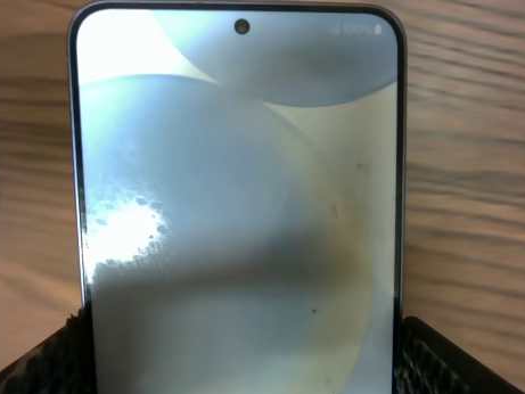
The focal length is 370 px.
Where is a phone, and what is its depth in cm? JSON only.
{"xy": [238, 97], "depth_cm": 8.3}
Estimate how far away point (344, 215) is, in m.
0.09
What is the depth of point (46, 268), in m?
0.18
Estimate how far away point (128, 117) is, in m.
0.08
